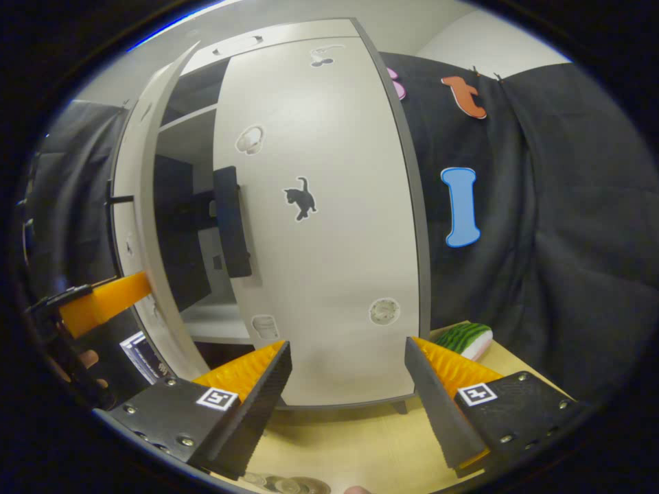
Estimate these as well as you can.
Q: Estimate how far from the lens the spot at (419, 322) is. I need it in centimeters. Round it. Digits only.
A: 28
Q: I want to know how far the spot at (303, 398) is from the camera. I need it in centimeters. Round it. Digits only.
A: 32
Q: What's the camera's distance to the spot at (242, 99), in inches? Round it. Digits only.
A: 9
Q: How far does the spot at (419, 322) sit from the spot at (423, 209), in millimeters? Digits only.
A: 182
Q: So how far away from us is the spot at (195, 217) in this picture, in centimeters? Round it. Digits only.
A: 58
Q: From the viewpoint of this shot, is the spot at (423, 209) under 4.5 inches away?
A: No
